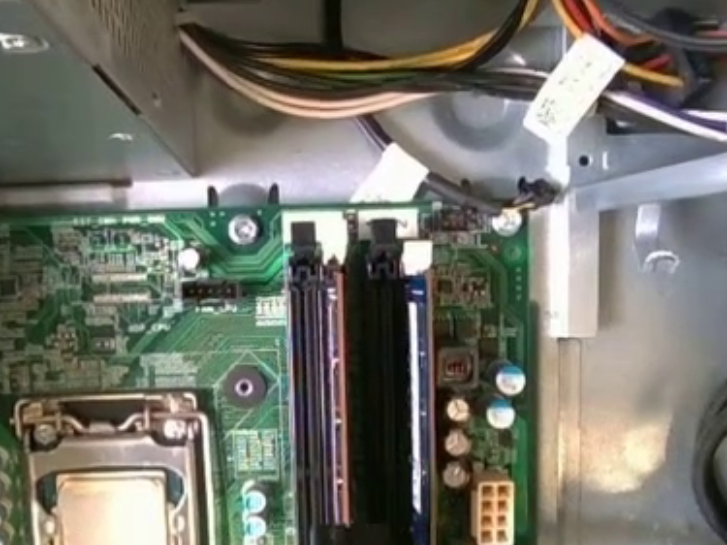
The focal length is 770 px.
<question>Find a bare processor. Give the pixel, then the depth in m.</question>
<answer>113,520, 0.201 metres</answer>
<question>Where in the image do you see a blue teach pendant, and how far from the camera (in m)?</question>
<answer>Not in view</answer>
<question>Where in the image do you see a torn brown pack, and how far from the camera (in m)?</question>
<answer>No torn brown pack in this image</answer>
